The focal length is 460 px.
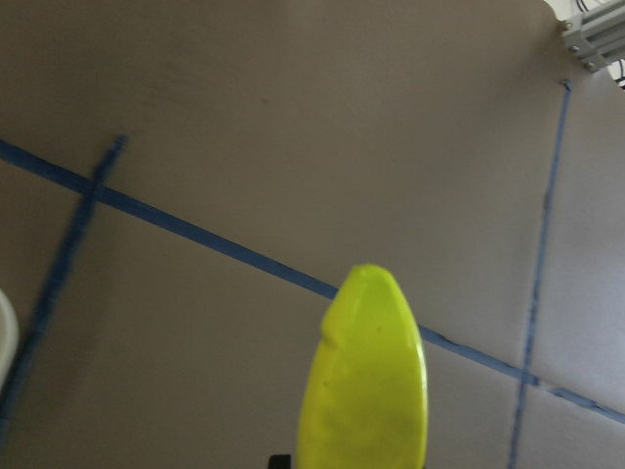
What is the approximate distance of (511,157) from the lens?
463mm

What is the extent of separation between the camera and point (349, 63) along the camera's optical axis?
373 millimetres

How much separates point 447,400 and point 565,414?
0.169m

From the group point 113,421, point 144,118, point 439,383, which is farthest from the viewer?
point 439,383

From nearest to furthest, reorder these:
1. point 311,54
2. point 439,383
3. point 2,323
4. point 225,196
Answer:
point 2,323
point 225,196
point 311,54
point 439,383

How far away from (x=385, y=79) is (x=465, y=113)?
97mm

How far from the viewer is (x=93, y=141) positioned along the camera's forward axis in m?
0.274

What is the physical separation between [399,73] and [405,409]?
0.340 meters

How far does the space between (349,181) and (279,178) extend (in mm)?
62

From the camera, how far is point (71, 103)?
0.885 ft

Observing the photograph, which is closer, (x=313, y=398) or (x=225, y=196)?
(x=313, y=398)

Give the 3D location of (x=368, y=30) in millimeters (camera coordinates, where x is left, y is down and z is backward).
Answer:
(-47, -171, -385)

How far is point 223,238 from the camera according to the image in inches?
12.12

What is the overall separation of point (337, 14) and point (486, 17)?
186 millimetres

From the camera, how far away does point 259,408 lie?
0.310 metres

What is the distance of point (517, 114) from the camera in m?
0.473

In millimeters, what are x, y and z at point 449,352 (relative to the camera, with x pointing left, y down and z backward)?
(-120, 104, -399)

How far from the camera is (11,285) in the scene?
247 mm

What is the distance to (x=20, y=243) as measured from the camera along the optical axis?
0.824 feet

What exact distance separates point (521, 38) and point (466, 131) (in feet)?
0.485

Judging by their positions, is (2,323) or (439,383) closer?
(2,323)

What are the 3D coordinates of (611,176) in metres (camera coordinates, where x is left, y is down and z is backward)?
(-0.364, -0.071, -0.553)

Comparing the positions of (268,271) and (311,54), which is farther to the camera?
(311,54)
